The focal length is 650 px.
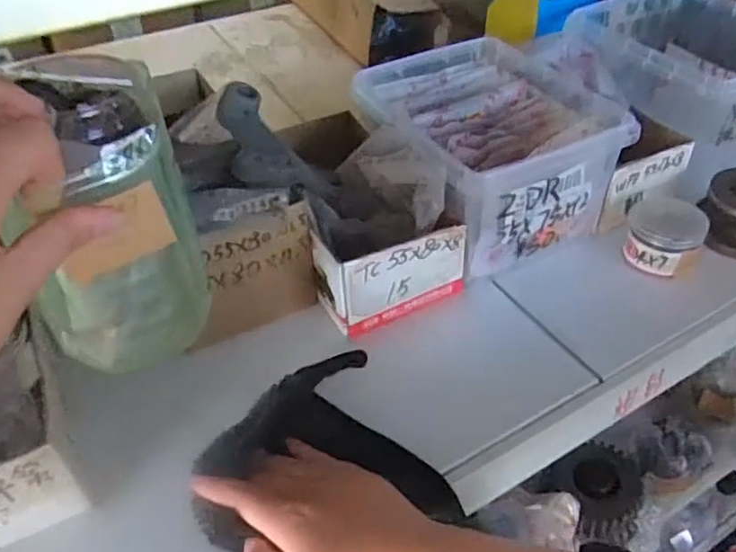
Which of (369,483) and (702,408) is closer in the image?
(369,483)

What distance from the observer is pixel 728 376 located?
0.791m

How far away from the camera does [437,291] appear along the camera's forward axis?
1.656ft

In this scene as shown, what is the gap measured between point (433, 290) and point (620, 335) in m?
0.143

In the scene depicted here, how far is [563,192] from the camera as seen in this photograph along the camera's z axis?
495 mm

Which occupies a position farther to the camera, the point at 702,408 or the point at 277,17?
the point at 277,17

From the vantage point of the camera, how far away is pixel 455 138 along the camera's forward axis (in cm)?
49.2

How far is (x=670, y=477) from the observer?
2.328ft

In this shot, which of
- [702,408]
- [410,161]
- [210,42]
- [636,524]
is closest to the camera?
[410,161]

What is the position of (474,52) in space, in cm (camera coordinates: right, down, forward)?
(9.7, -20.2, 58.1)

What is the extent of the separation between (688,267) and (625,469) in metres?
0.300

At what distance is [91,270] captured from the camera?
292mm

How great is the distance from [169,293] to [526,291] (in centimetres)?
28.1

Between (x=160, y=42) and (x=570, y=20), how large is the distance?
0.521 meters

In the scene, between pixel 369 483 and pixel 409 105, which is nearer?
pixel 369 483

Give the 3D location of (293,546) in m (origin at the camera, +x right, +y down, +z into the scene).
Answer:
(-0.039, 0.142, 0.342)

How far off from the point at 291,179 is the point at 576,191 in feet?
0.725

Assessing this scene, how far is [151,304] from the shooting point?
0.326 meters

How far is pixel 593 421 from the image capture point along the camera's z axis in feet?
1.486

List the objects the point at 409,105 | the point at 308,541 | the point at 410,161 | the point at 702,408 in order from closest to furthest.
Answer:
1. the point at 308,541
2. the point at 410,161
3. the point at 409,105
4. the point at 702,408

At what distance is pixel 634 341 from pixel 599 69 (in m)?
0.271

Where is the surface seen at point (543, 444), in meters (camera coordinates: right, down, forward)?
(0.119, 0.114, 0.432)

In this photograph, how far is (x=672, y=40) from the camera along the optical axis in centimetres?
70.3
